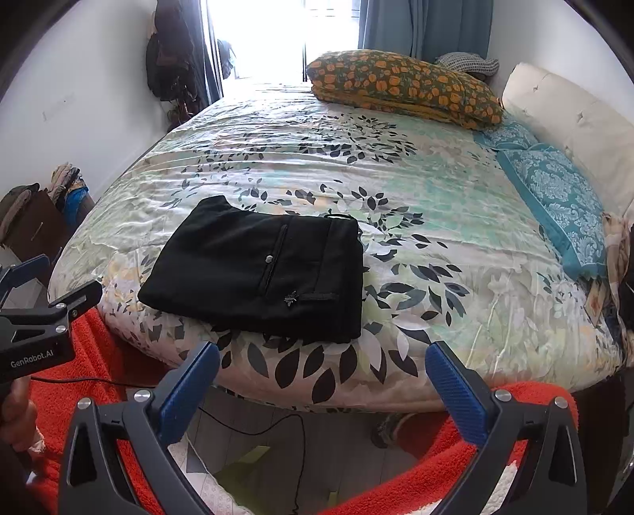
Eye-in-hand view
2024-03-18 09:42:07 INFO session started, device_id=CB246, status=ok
Input: Distance between the spot at pixel column 262, row 269 and the spot at pixel column 216, row 292 please
Report lengths in millimeters. Leave out the unit.
Output: 73
Input: depth from camera for the spot at pixel column 262, row 269
Report lengths in millimeters. Leave out the unit.
Output: 340
Input: Now find how far the spot at pixel column 514, row 370 is from the spot at pixel column 464, row 128. Report lengths in millimeters. Leave out the unit.
Output: 1161
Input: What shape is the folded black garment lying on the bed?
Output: Roughly rectangular
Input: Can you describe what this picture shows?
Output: A folded black garment lies on a bed with leaf-patterned bedding in a bright bedroom, with black and blue gripper jaws and red fabric in the foreground.
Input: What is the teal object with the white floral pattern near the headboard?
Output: It is a pillow.
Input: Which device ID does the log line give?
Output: The device ID in the log line is CB246.
Input: What's the straight distance from the spot at pixel column 153, row 278 over to the bed at pixel column 456, row 222 in millimeters? Leave out the unit.
Output: 614
